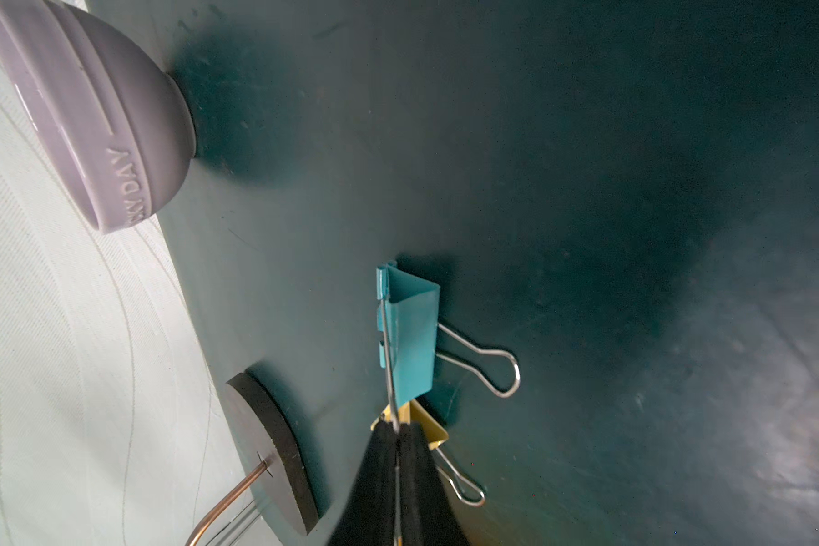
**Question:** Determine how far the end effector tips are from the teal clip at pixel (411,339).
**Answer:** 1.3 inches

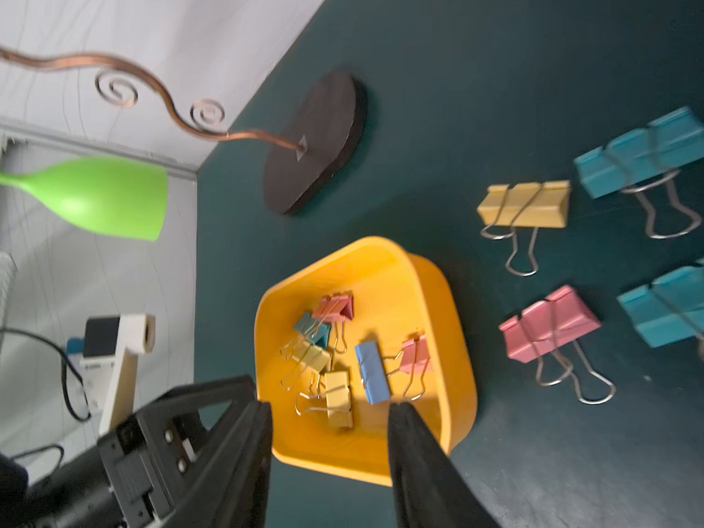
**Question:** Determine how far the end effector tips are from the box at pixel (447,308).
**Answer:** 7.0 inches

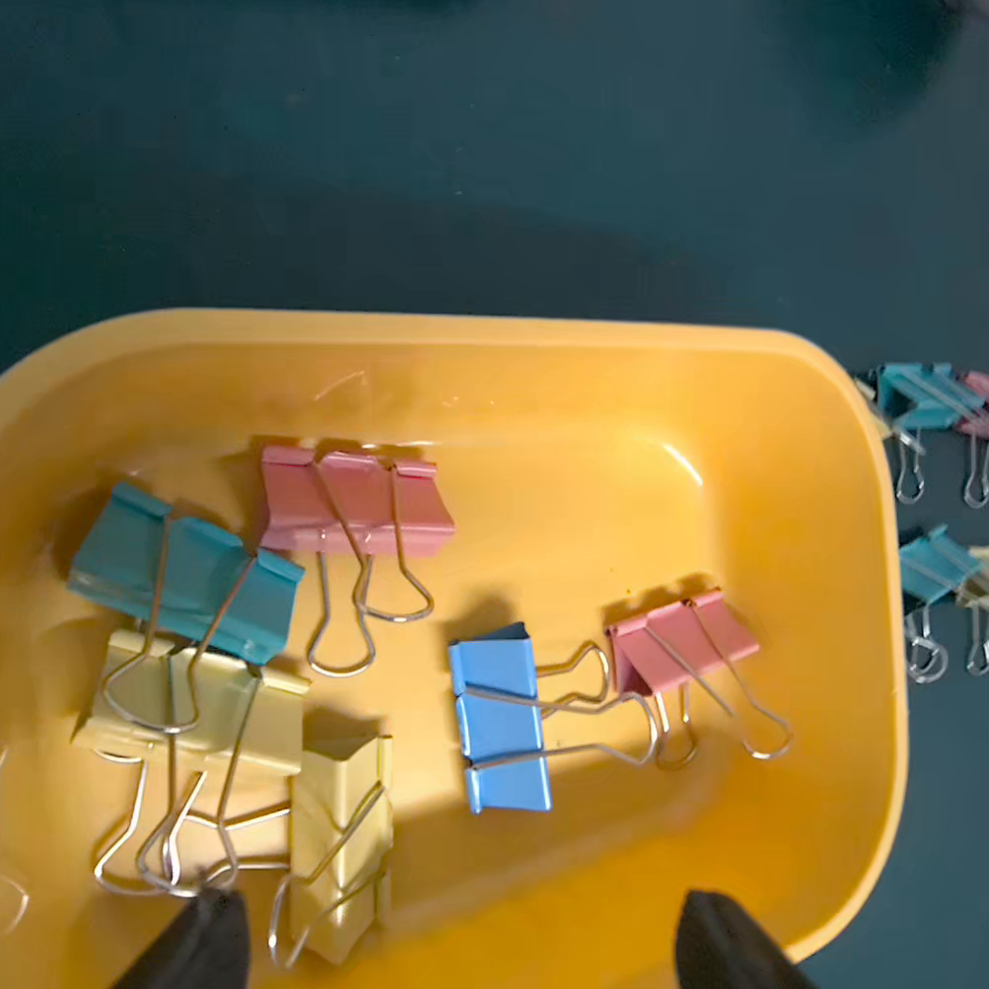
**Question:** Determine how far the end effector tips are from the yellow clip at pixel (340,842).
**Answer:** 3.3 inches

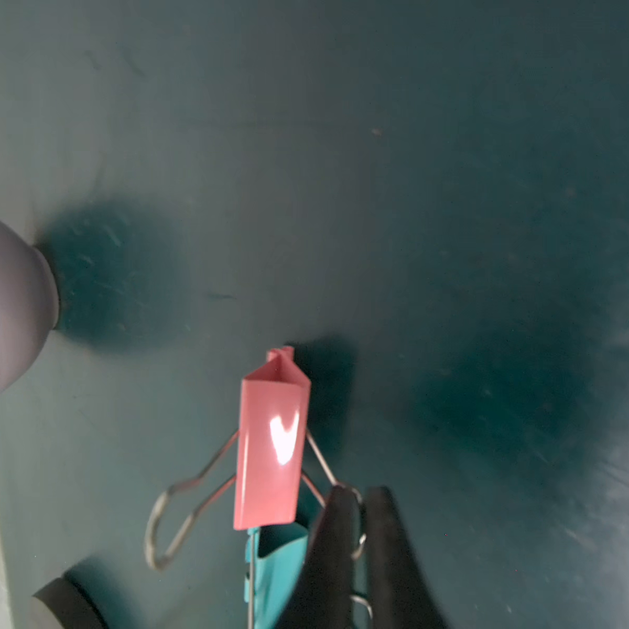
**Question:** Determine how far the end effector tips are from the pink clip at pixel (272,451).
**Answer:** 1.3 inches

